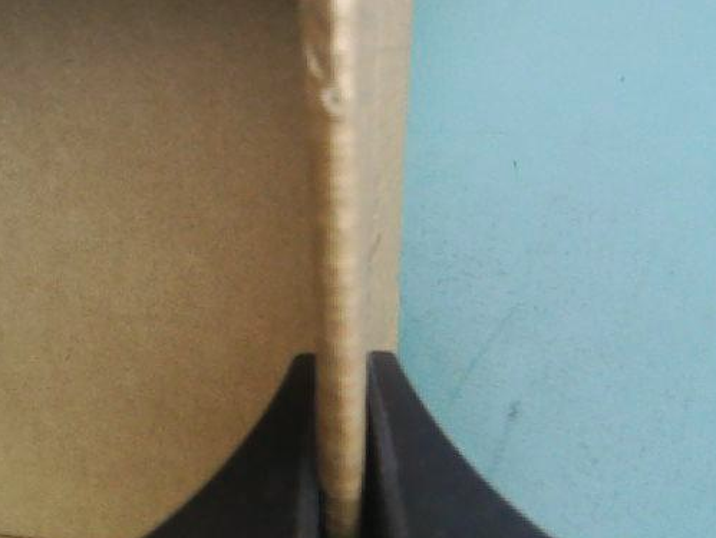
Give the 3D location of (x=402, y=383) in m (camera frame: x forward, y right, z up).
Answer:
(0.108, 0.007, -0.017)

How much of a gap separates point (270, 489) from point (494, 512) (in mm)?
24

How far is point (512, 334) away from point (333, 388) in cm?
32.3

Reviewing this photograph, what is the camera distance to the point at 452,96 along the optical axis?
44.4 cm

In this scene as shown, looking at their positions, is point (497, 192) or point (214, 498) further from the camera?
point (497, 192)

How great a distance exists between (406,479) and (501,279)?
0.339m

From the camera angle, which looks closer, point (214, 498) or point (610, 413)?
point (214, 498)

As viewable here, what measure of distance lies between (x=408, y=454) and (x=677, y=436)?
0.344 m

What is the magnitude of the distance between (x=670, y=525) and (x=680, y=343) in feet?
0.306

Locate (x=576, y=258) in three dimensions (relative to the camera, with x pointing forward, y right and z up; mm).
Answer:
(413, 125, 6)

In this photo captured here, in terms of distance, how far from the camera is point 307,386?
0.105 metres

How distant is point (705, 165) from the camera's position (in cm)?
42.3

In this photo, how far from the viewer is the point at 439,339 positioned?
0.405 metres

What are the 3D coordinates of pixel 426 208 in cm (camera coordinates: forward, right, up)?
(42.6, 4.1, 3.6)

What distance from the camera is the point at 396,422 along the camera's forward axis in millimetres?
96

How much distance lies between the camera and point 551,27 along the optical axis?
0.452 m

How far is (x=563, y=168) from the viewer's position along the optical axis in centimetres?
42.8

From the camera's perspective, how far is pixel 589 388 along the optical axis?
39.4 centimetres

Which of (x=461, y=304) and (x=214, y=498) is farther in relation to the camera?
(x=461, y=304)

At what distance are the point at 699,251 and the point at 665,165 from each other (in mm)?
54

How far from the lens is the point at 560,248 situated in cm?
41.5
